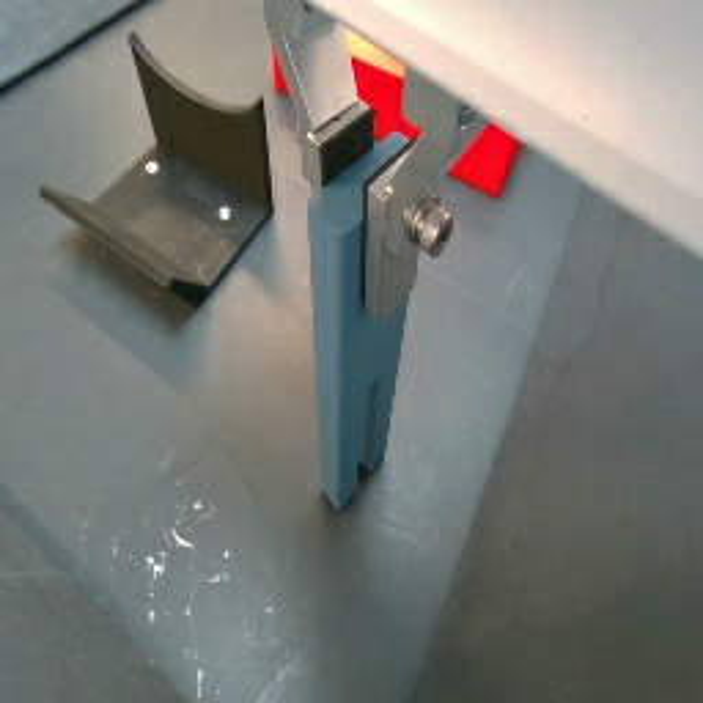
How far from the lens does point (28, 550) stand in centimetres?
21.1

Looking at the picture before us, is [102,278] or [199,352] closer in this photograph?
[199,352]

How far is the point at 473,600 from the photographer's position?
20.4 cm

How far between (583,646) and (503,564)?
0.05 meters

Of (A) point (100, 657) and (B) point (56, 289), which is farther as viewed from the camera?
(B) point (56, 289)

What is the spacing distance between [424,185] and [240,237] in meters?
0.23

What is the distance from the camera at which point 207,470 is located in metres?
0.25

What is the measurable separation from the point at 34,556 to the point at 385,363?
0.19 meters

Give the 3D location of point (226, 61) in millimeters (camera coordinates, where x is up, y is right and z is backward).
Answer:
(224, -121, -439)

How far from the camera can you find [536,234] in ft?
1.12

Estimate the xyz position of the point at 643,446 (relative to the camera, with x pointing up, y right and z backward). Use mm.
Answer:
(-32, 135, -190)

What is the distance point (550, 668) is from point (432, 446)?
4.34 inches

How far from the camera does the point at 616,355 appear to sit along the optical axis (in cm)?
23.1

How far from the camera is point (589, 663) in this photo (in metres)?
0.16

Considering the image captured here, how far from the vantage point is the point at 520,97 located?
70 mm

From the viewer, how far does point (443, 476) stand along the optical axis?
251 mm

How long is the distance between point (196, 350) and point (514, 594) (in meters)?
0.21

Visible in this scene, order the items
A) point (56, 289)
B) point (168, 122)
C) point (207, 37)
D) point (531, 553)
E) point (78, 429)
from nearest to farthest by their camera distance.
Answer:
1. point (531, 553)
2. point (78, 429)
3. point (56, 289)
4. point (168, 122)
5. point (207, 37)

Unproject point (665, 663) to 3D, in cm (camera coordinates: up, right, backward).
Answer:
(-7.8, 10.7, -14.2)

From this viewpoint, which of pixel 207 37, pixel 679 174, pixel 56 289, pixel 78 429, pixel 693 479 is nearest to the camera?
pixel 679 174

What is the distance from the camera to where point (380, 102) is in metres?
0.37

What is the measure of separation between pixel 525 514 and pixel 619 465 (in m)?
0.04

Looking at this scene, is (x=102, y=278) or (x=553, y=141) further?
(x=102, y=278)
